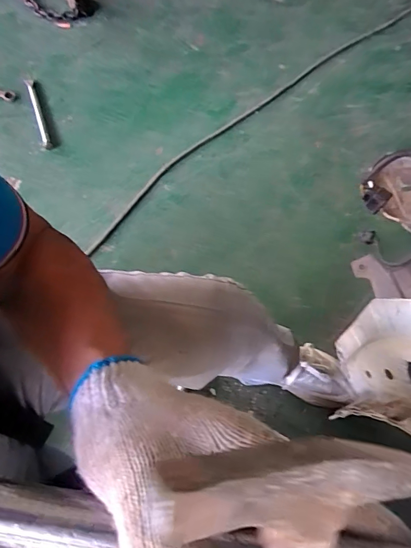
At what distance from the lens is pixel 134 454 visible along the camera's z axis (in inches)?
6.25

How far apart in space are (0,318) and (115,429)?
355 mm

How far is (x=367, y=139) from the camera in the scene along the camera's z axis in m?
1.180

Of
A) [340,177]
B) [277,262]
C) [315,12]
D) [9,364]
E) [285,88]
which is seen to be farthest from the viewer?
[315,12]

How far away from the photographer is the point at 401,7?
147.8 centimetres

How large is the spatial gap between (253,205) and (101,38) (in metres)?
0.735

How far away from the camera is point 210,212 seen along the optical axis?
40.76 inches

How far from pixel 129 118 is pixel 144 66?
222mm

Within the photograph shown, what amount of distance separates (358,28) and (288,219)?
2.782ft

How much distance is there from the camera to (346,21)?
1.424m

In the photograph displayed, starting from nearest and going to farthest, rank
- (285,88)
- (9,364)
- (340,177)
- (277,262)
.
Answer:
1. (9,364)
2. (277,262)
3. (340,177)
4. (285,88)

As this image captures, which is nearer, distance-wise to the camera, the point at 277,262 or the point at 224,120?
the point at 277,262

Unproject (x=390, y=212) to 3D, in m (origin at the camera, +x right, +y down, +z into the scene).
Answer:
(0.322, -0.108, 0.724)

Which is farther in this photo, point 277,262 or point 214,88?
point 214,88

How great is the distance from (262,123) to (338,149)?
22.4 centimetres

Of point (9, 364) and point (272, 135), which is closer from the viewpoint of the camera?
point (9, 364)

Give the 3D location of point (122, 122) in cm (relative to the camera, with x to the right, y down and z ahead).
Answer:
(-22.2, -40.8, 111.8)

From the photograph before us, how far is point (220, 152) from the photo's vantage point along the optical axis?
1.101 m

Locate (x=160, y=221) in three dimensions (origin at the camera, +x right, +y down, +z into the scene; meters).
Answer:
(-0.109, -0.128, 1.016)

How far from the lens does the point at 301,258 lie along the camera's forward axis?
1.007m

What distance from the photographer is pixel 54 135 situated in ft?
3.540

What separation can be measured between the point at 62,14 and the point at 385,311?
139.1 cm

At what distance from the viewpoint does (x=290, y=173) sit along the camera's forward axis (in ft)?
3.545
